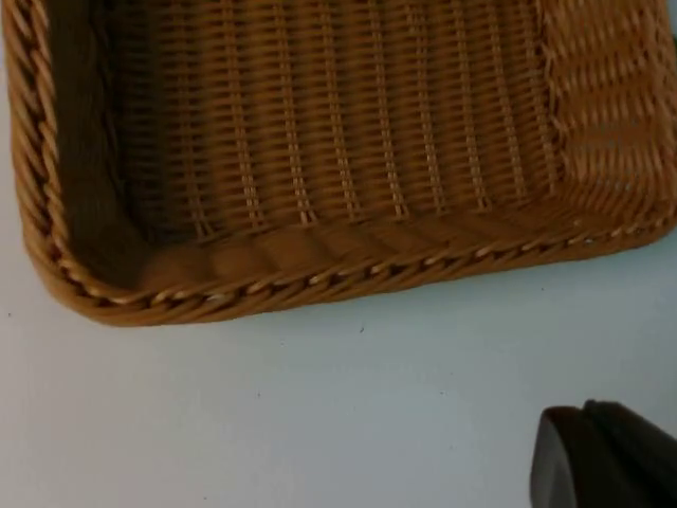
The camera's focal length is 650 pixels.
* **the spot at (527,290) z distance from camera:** 14.1 inches
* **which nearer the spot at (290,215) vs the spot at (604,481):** the spot at (604,481)
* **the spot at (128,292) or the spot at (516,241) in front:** the spot at (128,292)
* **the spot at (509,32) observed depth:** 14.2 inches
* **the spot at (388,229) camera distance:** 12.4 inches
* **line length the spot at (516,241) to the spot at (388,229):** 2.4 inches
